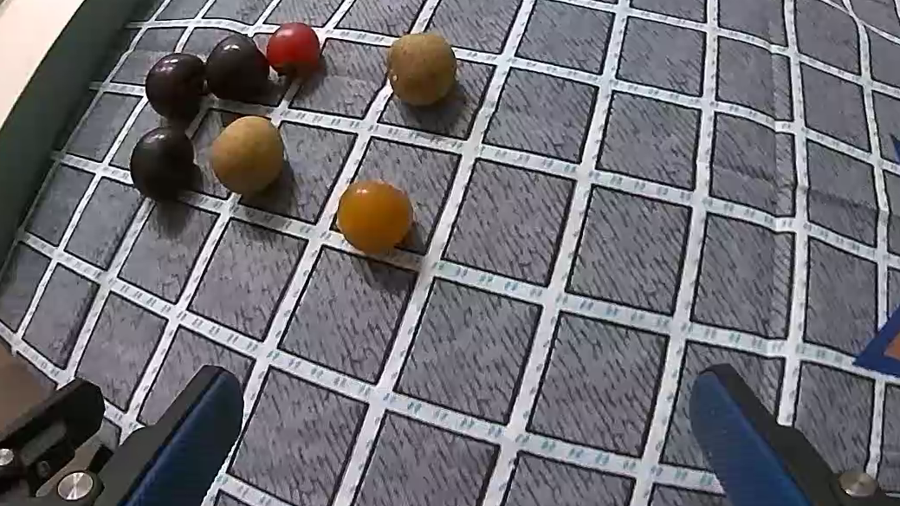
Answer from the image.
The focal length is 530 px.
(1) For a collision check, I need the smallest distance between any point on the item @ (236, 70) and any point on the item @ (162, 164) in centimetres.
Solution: 2.5
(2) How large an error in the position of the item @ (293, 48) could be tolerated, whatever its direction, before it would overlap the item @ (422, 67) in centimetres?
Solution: 3.5
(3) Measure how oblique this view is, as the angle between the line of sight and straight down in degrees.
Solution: 23
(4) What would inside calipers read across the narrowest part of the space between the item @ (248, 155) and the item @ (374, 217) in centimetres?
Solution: 3.1
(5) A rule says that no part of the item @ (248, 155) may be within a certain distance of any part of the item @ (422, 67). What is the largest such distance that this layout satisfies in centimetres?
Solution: 4.2
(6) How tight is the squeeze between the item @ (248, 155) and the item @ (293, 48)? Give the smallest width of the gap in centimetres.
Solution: 3.2
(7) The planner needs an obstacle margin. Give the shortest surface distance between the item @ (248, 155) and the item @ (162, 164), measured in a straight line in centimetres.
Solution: 1.7
